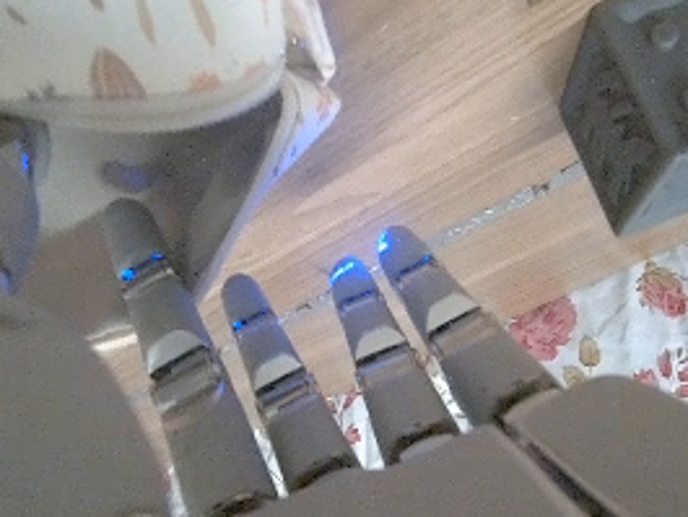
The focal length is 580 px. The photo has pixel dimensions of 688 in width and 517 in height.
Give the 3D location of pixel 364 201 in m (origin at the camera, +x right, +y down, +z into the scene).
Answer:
(0.008, -0.021, 0.252)

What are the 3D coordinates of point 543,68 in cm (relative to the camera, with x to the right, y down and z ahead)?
(6.8, -5.8, 21.1)

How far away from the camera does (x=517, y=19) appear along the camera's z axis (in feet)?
0.608

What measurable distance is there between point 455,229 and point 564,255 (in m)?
0.147

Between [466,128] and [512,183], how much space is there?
2.63 inches

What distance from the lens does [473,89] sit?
208 millimetres

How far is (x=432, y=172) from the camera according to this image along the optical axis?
249mm

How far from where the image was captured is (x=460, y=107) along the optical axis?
215mm

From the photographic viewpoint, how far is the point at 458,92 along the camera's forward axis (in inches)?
8.13

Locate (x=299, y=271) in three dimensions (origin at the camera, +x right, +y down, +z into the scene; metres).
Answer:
(-0.023, 0.007, 0.292)

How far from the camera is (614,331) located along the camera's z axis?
19.76 inches

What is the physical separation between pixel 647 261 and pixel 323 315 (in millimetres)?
310

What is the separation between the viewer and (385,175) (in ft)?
0.780

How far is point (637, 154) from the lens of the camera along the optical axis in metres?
0.190

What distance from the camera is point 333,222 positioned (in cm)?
25.6

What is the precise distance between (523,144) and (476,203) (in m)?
0.045

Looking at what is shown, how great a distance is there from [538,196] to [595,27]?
0.121 m
